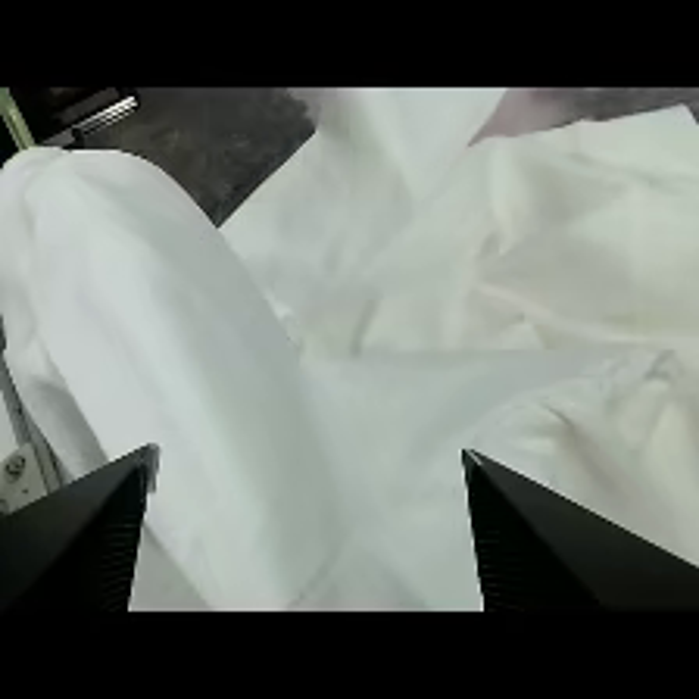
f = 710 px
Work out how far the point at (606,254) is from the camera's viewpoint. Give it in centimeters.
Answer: 44 cm
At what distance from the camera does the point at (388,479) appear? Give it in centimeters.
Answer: 45 cm
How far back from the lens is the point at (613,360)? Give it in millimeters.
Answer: 410 mm
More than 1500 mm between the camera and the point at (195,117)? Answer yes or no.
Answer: no
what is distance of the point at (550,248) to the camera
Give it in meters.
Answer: 0.46 m
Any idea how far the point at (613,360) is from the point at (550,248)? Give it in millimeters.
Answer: 94 mm
